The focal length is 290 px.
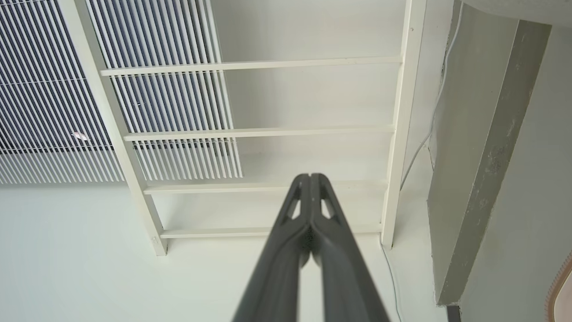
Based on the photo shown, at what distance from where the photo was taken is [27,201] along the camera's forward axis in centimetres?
120.6

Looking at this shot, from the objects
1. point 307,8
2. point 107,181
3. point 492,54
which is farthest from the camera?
point 107,181

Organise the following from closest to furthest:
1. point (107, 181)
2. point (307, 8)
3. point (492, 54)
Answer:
point (492, 54) < point (307, 8) < point (107, 181)

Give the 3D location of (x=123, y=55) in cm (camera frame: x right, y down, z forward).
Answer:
(-45.2, -29.3, 80.3)

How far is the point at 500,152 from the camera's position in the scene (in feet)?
2.141

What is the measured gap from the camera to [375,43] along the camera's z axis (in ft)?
2.953

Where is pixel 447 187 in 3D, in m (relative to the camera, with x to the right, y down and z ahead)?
(0.511, 0.083, 0.861)

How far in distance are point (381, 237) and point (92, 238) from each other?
111.3 cm

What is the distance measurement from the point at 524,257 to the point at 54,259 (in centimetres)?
155.6

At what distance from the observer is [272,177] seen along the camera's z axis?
111.0cm

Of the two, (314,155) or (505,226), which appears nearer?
(505,226)

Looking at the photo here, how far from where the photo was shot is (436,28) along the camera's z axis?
834 millimetres

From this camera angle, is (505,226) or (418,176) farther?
(418,176)

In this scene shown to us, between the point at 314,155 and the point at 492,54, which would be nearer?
the point at 492,54

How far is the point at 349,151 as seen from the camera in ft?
3.571

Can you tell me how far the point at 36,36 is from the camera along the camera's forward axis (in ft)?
2.879

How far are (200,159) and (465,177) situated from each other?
81.7 centimetres

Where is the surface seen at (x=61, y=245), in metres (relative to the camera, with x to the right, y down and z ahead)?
(-0.886, 0.332, 1.139)

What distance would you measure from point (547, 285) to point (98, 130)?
4.592 ft

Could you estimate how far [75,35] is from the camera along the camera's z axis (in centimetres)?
74.8

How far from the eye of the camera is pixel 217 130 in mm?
867

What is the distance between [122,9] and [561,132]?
1053mm

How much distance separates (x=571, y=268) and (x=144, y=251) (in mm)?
1208
